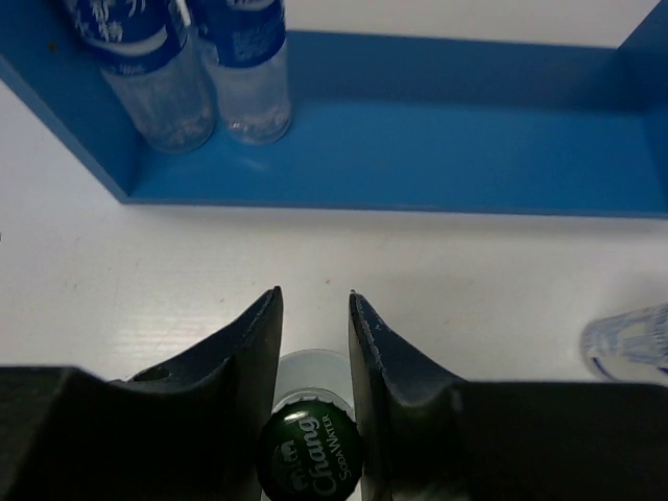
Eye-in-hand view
The spot at pixel [98, 161] closer than the spot at pixel [201, 150]? (yes/no)
Yes
Estimate the distance between the camera and the spot at pixel [275, 105]. I need it in cm. Round it.
33
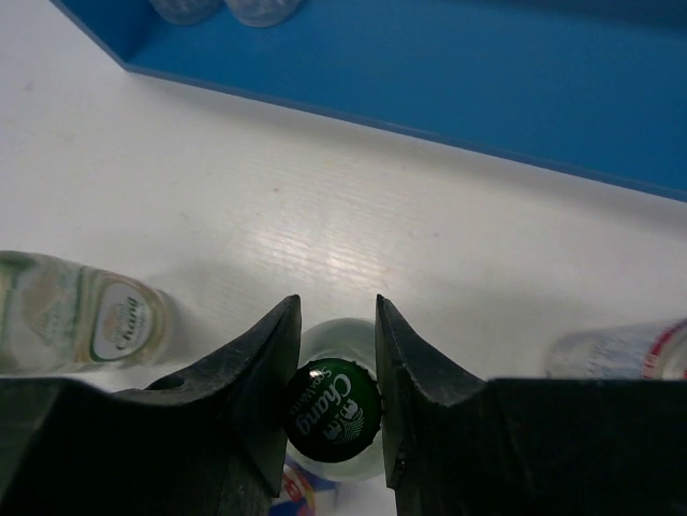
The spot at pixel [288, 328] closer than the shelf at [451, 75]? (yes/no)
Yes
Estimate the distance between the camera and the spot at pixel [595, 223]. I need it in cm. Round it.
27
